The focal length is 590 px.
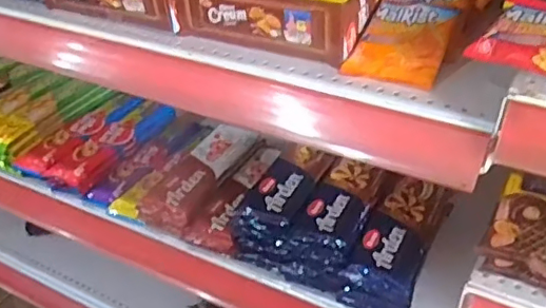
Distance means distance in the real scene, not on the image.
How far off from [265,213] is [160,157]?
0.247 metres

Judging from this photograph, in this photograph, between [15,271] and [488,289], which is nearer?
[488,289]

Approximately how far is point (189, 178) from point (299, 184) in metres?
0.144

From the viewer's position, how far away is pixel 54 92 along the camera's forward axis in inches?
32.93

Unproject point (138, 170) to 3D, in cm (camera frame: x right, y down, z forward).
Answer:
(-17.0, 2.0, 75.4)

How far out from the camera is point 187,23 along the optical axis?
1.702 feet

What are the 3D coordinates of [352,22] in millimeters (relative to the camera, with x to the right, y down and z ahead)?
(62, -102, 457)

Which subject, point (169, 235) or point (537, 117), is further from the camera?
point (169, 235)

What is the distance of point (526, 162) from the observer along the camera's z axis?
36.5 cm

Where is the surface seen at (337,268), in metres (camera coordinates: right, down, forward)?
(0.060, 0.105, 0.550)

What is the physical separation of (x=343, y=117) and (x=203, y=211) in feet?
0.854

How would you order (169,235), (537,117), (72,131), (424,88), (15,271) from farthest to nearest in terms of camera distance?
(15,271) > (72,131) > (169,235) > (424,88) > (537,117)

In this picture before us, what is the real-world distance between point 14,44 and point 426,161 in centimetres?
45.7

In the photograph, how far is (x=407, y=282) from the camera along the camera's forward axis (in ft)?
1.706

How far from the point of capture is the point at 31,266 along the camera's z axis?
3.085 ft

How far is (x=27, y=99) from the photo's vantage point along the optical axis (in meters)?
0.824

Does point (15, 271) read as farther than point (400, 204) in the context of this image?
Yes

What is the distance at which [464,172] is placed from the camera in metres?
0.395

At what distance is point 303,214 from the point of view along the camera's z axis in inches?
22.59

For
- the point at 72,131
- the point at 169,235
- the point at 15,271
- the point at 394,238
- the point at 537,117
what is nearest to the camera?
the point at 537,117

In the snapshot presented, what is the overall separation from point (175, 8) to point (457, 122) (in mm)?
262

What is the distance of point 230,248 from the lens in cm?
62.6

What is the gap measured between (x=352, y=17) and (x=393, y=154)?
0.367 feet
